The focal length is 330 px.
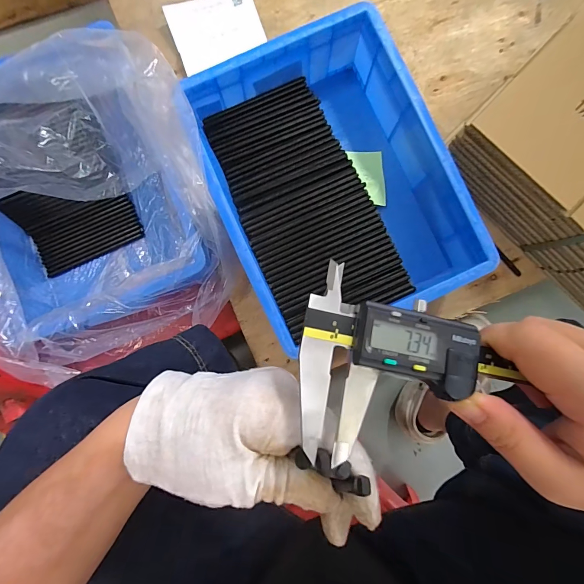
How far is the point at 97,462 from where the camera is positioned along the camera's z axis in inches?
6.95

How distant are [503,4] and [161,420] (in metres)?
0.810

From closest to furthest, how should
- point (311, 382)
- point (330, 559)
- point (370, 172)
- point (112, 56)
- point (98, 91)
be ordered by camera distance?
point (311, 382) → point (330, 559) → point (112, 56) → point (98, 91) → point (370, 172)

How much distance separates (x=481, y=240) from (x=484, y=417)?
346 millimetres

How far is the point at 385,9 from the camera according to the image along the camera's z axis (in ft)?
1.832

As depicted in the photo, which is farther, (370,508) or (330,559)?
(330,559)

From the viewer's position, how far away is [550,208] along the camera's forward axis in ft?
1.384

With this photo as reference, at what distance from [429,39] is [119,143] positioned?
0.544 m

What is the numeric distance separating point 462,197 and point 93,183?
52.2cm

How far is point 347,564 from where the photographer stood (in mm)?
307

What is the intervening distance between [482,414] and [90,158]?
569 mm

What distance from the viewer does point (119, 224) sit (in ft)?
1.924

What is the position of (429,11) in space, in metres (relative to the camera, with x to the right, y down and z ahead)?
(0.240, -0.488, 0.561)

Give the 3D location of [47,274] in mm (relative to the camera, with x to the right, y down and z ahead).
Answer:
(-430, -32, 578)

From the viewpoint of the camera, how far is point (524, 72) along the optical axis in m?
0.421

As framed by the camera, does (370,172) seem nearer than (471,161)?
No

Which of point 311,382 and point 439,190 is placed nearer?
point 311,382

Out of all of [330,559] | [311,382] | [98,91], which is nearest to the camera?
[311,382]

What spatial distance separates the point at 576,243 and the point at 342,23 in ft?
1.436

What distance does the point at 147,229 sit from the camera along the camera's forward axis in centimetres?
58.1

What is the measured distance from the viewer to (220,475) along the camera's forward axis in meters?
0.144

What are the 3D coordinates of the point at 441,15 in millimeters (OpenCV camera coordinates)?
(259, -480, 560)

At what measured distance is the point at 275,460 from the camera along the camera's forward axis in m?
0.156
